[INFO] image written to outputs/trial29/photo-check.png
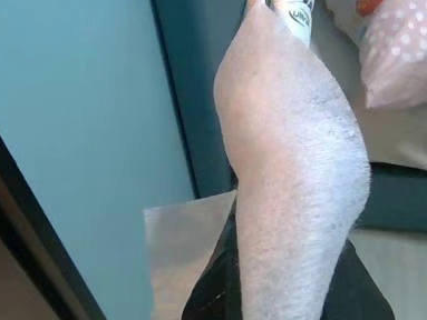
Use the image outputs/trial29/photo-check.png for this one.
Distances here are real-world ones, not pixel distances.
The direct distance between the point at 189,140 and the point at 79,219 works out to 0.41 m.
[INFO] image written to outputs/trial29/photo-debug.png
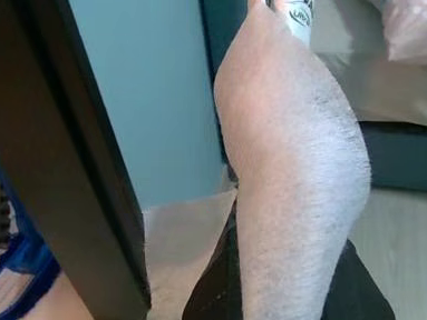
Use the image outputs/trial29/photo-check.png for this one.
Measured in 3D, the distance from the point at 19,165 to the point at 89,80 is 0.16 m.
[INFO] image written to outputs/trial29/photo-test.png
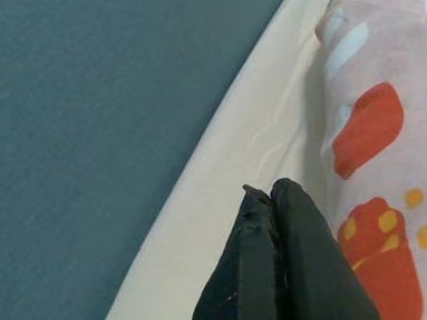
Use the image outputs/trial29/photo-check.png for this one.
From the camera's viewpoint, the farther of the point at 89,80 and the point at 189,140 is the point at 189,140.
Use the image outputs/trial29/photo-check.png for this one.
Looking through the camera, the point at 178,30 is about 0.76 m away.
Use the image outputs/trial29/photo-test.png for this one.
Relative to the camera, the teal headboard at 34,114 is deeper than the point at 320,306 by 0.28 m.
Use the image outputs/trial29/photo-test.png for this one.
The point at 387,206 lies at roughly 0.19 m from the camera.
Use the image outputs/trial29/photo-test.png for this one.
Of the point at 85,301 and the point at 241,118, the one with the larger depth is the point at 241,118.
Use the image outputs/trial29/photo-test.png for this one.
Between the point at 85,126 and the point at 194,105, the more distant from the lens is the point at 194,105.
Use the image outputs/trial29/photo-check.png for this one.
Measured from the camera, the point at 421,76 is 0.68 m away.
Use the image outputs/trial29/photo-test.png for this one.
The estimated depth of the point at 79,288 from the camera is 0.37 m.
